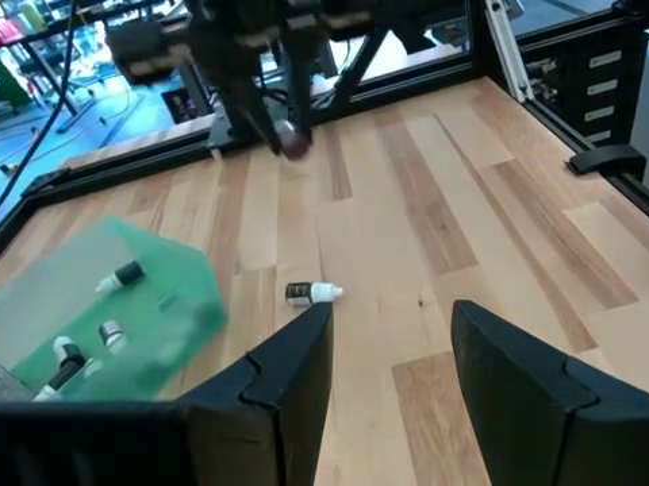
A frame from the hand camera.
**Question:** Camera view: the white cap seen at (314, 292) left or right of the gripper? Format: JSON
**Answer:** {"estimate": "left"}

